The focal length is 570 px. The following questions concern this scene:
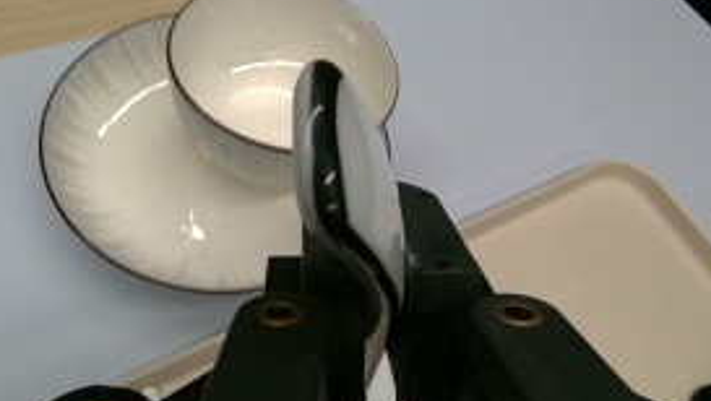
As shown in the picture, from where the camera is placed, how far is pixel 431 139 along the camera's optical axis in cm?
37.2

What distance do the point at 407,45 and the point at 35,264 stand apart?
0.917 ft

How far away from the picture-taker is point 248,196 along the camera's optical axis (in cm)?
31.1

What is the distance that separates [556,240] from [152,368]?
0.244 meters

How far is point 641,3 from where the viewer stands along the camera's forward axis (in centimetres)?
50.9

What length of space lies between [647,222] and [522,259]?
0.102 metres

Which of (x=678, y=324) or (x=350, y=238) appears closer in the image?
(x=350, y=238)

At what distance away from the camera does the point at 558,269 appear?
34.2cm

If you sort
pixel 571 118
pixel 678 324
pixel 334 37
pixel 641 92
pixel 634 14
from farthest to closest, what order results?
pixel 634 14, pixel 641 92, pixel 571 118, pixel 678 324, pixel 334 37

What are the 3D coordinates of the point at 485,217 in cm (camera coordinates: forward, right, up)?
(33.4, 7.5, -1.0)

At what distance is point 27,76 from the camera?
327 millimetres

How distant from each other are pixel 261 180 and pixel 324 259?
197 millimetres

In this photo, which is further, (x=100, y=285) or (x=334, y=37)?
(x=334, y=37)

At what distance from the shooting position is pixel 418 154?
36.3 centimetres

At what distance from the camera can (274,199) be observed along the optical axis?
314 mm

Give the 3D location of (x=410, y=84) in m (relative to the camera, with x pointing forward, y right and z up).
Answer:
(0.393, 0.037, 0.079)

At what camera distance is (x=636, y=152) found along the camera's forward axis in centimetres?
41.2

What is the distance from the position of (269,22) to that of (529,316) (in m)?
0.274

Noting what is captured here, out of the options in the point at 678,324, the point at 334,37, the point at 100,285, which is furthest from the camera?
the point at 678,324

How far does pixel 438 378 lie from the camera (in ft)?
0.278

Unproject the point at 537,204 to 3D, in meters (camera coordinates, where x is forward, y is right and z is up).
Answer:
(0.358, 0.113, -0.003)

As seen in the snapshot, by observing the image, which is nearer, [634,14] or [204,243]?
[204,243]

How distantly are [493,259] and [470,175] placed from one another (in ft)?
0.194
